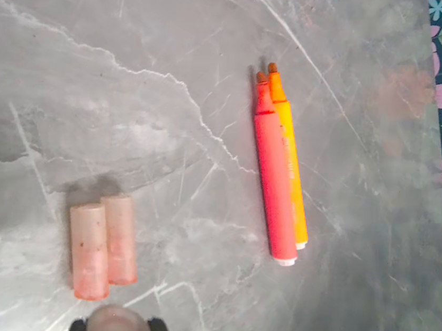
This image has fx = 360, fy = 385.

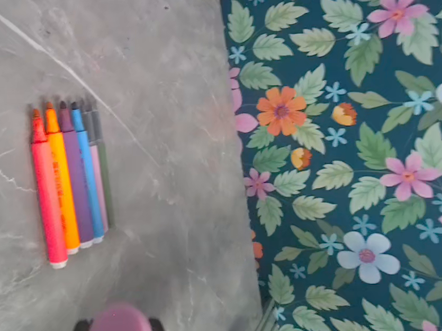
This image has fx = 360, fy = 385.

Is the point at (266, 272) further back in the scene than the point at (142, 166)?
yep
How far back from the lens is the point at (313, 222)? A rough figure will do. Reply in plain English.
The camera is separated from the point at (313, 222) by 76 centimeters.
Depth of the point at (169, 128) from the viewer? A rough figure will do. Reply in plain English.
Looking through the camera, the point at (169, 128) is about 47 centimeters away.
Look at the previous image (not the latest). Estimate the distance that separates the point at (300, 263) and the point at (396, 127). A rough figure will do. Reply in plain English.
As the crow flies, the point at (300, 263) to the point at (396, 127) is 26 centimeters.
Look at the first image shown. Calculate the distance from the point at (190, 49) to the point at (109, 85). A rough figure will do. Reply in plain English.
The point at (190, 49) and the point at (109, 85) sit about 6 centimeters from each other.
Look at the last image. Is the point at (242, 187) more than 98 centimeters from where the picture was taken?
nope
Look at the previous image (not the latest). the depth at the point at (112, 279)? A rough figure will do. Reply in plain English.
The camera is separated from the point at (112, 279) by 15 centimeters.
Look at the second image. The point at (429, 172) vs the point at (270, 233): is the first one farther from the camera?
nope
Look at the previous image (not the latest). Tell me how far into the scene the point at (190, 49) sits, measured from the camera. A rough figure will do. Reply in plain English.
The camera sees the point at (190, 49) at a depth of 21 centimeters.
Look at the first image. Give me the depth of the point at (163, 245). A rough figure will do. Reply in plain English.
The depth of the point at (163, 245) is 19 centimeters.
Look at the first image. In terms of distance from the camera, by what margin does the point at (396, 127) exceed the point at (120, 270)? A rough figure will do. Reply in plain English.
How much farther the point at (396, 127) is than the point at (120, 270) from the camera: 33 centimeters.
